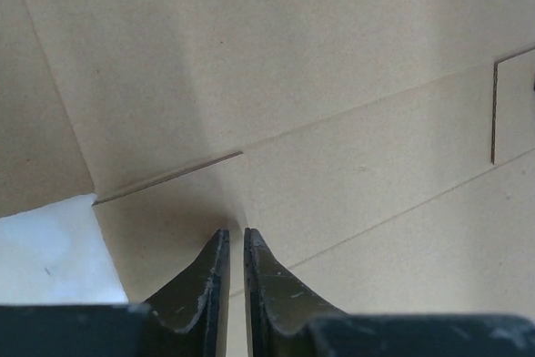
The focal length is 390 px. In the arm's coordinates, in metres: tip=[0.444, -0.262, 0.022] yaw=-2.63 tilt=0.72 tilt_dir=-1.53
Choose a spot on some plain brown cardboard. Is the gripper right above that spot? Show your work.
Plain brown cardboard: at (525, 112)
Spot straight below the gripper: (231, 234)
Error right in the picture ≈ 0.171 m
Error up in the picture ≈ 0.045 m
Picture right, in the arm's axes = (cos(yaw), sin(yaw)) = (cos(-2.63), sin(-2.63)) = (-0.872, -0.490)
Picture up, in the arm's axes = (-sin(yaw), cos(yaw)) = (0.490, -0.872)
Move = error right × picture right + error up × picture up = 0.171 × (-0.872, -0.490) + 0.045 × (0.490, -0.872) = (-0.127, -0.123) m
Goal = tip + move = (0.444, -0.262) + (-0.127, -0.123) = (0.317, -0.385) m
Length of the move = √((-0.127)² + (-0.123)²) = 0.177 m
Lined up (within 0.02 m)? 0.177 ≥ 0.02, so no
